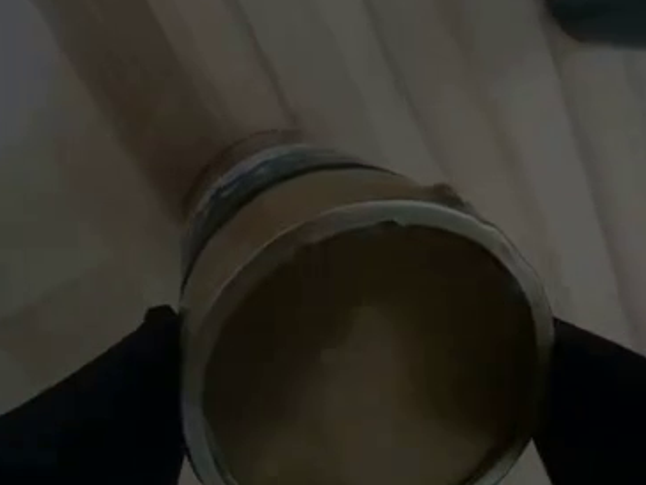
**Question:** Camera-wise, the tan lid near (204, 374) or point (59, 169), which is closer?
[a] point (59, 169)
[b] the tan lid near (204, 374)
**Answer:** b

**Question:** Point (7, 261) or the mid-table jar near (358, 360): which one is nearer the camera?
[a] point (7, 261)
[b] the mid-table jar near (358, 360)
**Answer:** b

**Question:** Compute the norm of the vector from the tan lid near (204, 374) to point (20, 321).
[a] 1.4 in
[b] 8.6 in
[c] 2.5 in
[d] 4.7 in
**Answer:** d

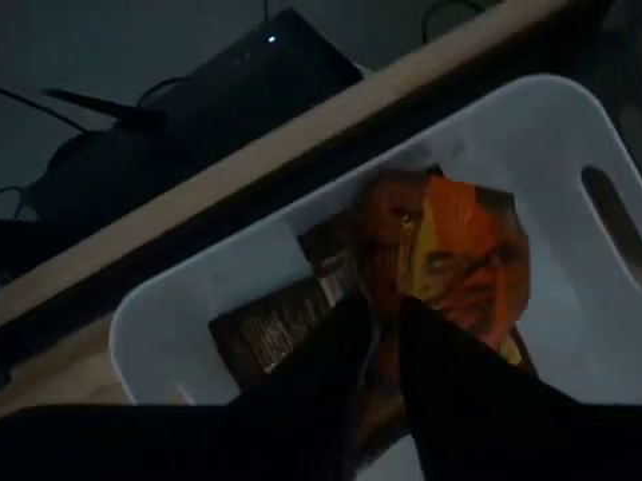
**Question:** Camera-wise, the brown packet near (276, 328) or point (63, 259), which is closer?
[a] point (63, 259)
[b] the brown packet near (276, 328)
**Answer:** b

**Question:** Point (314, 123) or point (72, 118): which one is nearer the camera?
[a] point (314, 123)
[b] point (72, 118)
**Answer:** a

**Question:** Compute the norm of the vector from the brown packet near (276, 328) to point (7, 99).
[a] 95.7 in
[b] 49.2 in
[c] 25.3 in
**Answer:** b

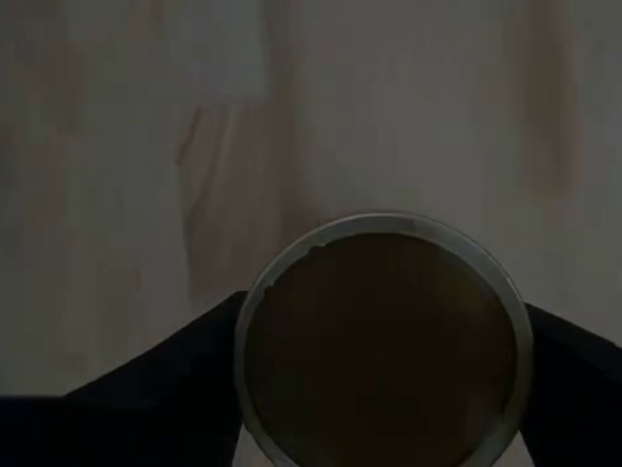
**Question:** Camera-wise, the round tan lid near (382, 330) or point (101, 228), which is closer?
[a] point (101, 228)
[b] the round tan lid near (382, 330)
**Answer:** b

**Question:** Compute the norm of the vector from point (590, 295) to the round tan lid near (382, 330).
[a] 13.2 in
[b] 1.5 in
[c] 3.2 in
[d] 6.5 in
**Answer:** d

